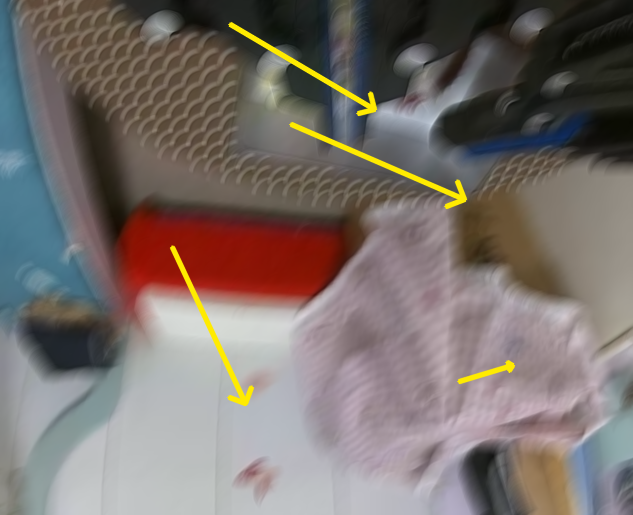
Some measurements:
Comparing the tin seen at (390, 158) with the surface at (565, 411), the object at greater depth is the surface at (565, 411).
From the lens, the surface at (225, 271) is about 113.7 cm away.
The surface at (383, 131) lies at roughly 22.6 cm from the camera.
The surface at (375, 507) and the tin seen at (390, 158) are 130.4 cm apart.
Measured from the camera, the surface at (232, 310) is 112.6 cm away.
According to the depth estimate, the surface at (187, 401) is 121.5 cm from the camera.
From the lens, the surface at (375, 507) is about 108.7 cm away.
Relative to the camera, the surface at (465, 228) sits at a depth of 89.2 cm.
